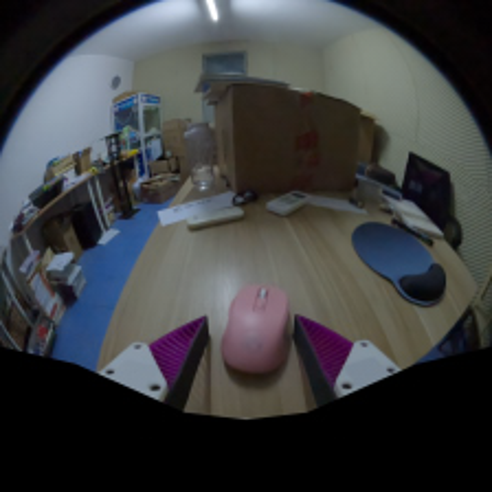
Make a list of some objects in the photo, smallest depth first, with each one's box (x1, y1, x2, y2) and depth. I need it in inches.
- pink computer mouse: [222, 286, 288, 373]; 5.9 in
- white power strip: [187, 206, 244, 228]; 15.1 in
- white calculator: [266, 191, 310, 215]; 17.1 in
- cardboard box: [215, 83, 360, 193]; 17.1 in
- white paper sheet: [310, 195, 367, 213]; 18.9 in
- clear plastic bottle: [185, 123, 215, 191]; 19.0 in
- white paper sheet: [158, 191, 235, 226]; 19.3 in
- cardboard box: [358, 112, 376, 165]; 60.1 in
- cardboard box: [141, 174, 180, 204]; 92.9 in
- cardboard box: [163, 119, 191, 156]; 102.1 in
- cardboard box: [149, 156, 180, 176]; 108.3 in

